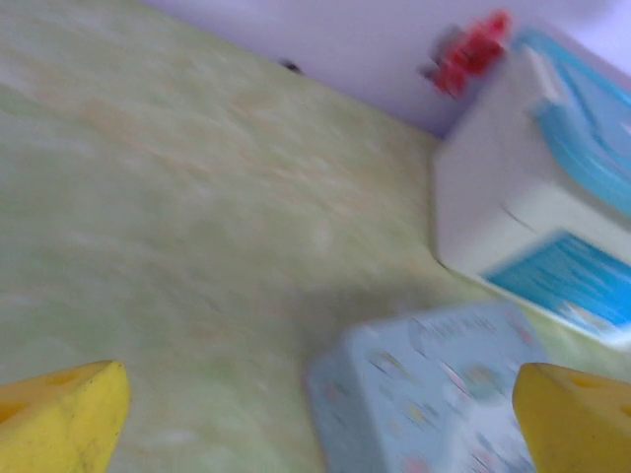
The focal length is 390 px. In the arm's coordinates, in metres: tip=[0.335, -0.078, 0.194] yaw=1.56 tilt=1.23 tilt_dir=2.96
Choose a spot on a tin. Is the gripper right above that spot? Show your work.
Tin: pixel (445, 394)
Going straight down, the gripper lands at: (181, 461)
Error right in the picture ≈ 0.136 m
Error up in the picture ≈ 0.038 m
Picture right, in the arm's axes = (cos(yaw), sin(yaw)) = (cos(1.56), sin(1.56)) = (0.011, 1.000)
Picture up, in the arm's axes = (-sin(yaw), cos(yaw)) = (-1.000, 0.011)
Move = error right * picture right + error up * picture up = 0.136 * (0.011, 1.000) + 0.038 * (-1.000, 0.011) = (-0.037, 0.136) m
Goal = tip + move = (0.335, -0.078) + (-0.037, 0.136) = (0.298, 0.058) m
Distance to move = sqrt((-0.037)^2 + 0.136^2) = 0.141 m
Lined up (within 0.02 m)? 0.141 >= 0.02, so no
